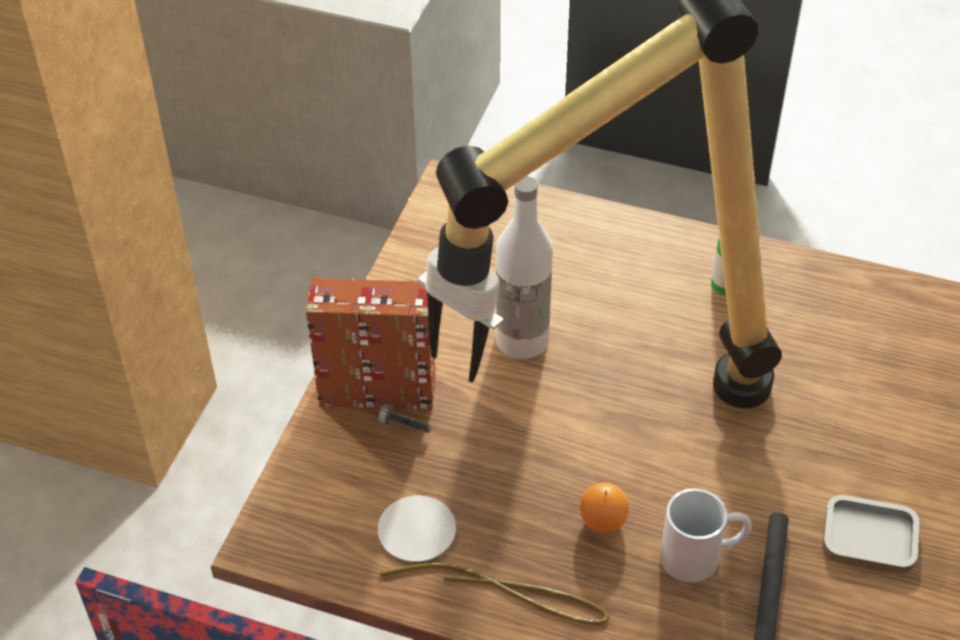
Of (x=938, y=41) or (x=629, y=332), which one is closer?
(x=629, y=332)

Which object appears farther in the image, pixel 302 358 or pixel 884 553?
pixel 302 358

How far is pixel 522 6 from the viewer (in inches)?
155.77

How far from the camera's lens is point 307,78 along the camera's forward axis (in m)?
3.156

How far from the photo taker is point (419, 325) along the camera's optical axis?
1.944 meters

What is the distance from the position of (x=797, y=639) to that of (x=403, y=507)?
52.0 cm

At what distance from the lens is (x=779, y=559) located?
1886 millimetres

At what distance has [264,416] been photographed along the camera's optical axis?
3.066 m

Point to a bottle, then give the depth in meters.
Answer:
[524, 278], 2.012 meters

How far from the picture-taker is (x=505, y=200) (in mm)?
1631

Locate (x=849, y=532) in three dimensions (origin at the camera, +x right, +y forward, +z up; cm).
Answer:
(47.1, 193.7, -27.1)

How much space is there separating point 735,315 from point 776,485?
233 millimetres

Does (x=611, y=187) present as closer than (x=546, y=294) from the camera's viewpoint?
No

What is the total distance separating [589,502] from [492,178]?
0.496m

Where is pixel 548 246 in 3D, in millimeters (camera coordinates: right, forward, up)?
(90, 2006, 97)

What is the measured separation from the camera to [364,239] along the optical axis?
3396 mm

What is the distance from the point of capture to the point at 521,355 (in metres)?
2.131

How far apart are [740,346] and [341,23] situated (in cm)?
133.9

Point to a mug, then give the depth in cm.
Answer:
(698, 521), 191.3 cm
